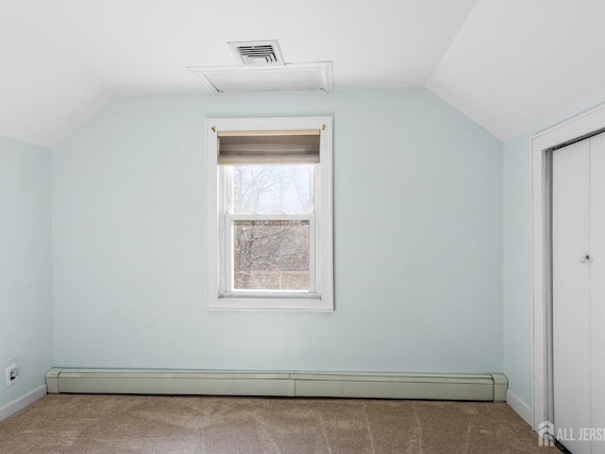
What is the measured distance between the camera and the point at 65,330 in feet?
11.6

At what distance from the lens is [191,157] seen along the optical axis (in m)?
3.46

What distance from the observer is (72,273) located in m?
3.52

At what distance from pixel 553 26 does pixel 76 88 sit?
296cm

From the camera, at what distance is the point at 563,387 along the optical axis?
8.49ft

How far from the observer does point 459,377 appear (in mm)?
3260

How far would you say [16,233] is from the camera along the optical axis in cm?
313

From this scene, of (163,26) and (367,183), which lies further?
(367,183)

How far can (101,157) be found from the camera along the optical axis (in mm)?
3499

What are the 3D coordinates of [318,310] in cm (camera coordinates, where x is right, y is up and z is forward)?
(13, -65, 337)

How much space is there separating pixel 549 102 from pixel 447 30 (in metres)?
0.72

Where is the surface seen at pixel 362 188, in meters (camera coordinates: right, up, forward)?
(0.46, 0.30, 3.36)

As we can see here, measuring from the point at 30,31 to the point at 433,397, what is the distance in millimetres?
3512

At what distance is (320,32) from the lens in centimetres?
248

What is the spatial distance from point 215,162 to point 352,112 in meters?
1.14

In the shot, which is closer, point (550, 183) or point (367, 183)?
point (550, 183)

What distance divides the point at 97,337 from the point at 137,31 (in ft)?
7.74

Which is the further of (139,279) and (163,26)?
(139,279)

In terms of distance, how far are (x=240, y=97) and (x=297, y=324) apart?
1.85 m

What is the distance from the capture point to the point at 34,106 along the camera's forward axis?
2.96m

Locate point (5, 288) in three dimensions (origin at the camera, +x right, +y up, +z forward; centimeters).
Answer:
(-204, -43, 303)
